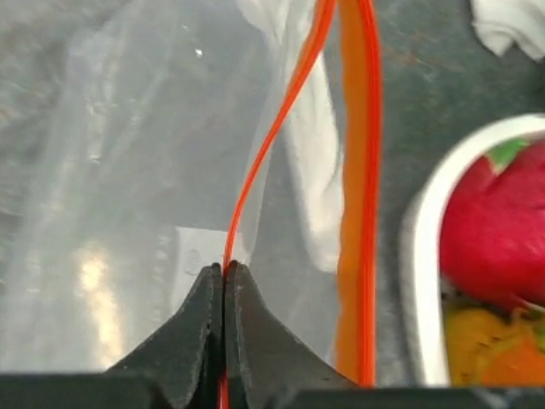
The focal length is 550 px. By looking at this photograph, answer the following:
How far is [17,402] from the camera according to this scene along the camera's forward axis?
0.105ft

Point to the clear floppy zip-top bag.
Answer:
(139, 180)

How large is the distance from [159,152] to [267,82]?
8.6 cm

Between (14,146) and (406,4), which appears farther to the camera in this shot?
(406,4)

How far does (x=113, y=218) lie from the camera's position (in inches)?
13.65

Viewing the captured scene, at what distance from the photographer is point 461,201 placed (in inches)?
12.47

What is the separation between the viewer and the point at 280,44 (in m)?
0.368

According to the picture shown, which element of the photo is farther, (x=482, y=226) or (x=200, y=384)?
(x=482, y=226)

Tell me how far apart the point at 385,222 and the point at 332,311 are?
2.75 inches

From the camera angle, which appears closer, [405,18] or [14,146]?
[14,146]

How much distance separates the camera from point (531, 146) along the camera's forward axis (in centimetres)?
31.6

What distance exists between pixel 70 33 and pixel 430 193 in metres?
0.242

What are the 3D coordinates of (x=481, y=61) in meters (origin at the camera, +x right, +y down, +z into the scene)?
(0.146, -0.101, 0.398)

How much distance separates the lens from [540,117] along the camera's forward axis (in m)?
0.307

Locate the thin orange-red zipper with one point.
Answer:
[349, 82]

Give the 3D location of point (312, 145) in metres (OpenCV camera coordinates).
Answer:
(0.025, -0.038, 0.360)

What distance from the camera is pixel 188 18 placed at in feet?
1.185

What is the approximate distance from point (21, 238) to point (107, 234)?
0.053 m

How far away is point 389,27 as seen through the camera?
0.387 m
